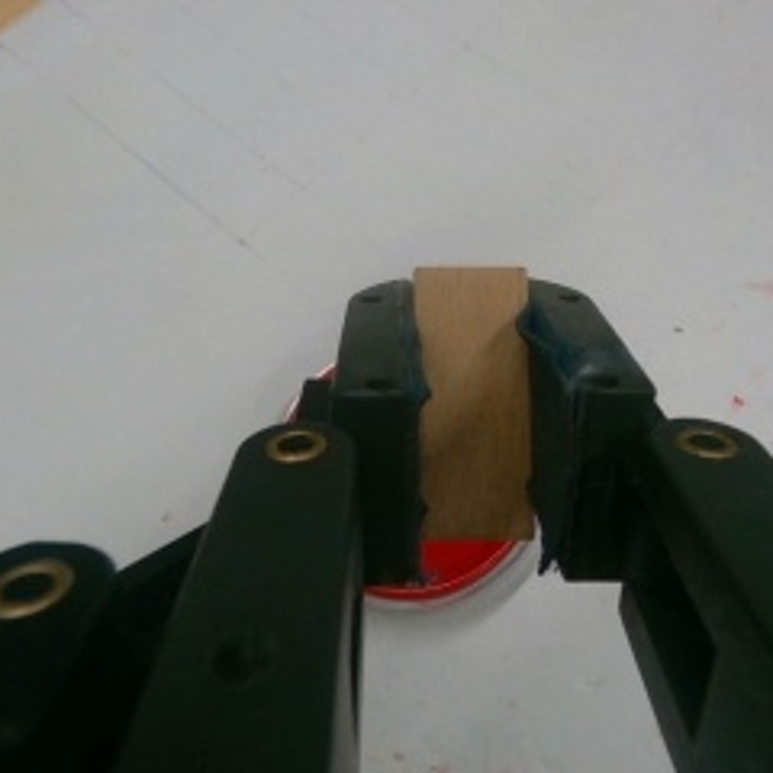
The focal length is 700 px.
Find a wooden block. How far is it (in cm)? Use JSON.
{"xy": [468, 297], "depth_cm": 10.4}
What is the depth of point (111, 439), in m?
0.22
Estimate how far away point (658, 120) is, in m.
0.26
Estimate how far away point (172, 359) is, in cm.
23.1
